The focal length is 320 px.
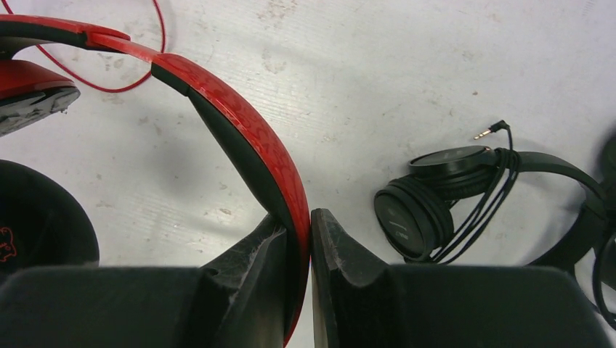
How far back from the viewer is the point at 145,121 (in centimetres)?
29.1

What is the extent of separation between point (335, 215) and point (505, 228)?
172 mm

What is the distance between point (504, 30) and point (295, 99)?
0.689 feet

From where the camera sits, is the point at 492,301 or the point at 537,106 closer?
the point at 492,301

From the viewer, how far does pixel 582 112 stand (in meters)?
0.30

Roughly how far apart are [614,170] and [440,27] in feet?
0.67

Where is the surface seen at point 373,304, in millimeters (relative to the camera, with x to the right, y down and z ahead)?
(8, 16, 39)

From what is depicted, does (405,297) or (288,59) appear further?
(288,59)

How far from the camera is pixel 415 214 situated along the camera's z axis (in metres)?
0.24

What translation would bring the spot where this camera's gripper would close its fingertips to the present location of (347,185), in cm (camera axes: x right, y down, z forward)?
(4.3, -0.7, 15.4)

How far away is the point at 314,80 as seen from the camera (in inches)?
11.57

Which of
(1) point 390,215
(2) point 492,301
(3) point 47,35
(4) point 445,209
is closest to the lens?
(2) point 492,301

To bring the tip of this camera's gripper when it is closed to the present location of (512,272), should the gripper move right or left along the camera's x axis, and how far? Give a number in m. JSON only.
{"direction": "right", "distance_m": 0.025}

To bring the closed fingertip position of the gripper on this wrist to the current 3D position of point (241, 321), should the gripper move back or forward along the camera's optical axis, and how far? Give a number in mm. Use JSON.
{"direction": "back", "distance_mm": 98}

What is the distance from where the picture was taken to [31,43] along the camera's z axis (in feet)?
0.38

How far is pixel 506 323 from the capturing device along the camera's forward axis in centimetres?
3.0

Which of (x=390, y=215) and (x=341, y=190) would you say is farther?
(x=341, y=190)

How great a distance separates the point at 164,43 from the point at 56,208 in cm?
18.6

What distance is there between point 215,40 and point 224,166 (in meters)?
0.12

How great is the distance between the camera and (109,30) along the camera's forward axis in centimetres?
11.1

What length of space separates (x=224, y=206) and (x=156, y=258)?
83mm

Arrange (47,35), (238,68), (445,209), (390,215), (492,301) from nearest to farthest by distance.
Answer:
(492,301), (47,35), (445,209), (390,215), (238,68)

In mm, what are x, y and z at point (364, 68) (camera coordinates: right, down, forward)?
(55, -98, 295)

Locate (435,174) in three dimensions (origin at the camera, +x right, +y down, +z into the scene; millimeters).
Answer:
(103, 1, 248)

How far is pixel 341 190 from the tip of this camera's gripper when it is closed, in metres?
0.16

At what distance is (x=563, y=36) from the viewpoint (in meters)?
0.30

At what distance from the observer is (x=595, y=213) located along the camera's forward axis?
10.15 inches
